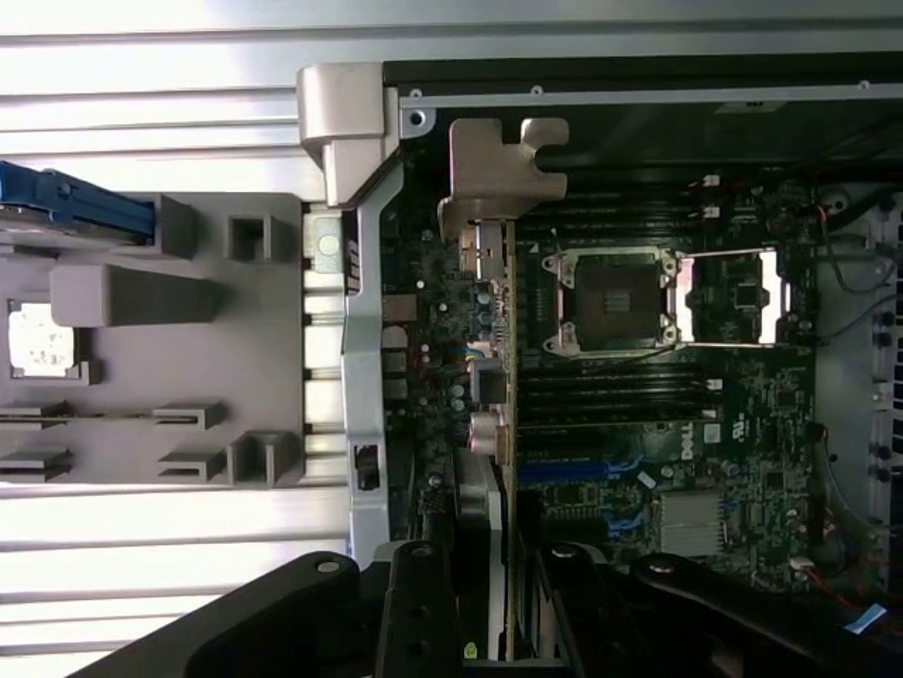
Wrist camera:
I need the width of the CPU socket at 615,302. Around 8.2 centimeters across.
